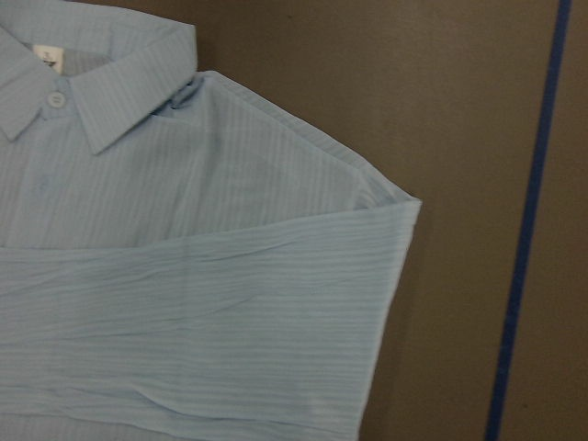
- range the surface at <340, 315> to the surface at <492, 300> (cm): 11.5
- the surface at <208, 361> camera range (cm): 31.1
- the surface at <410, 19> depth estimate (cm): 34.0
- lens-to-surface at <250, 289> distance (cm): 31.9
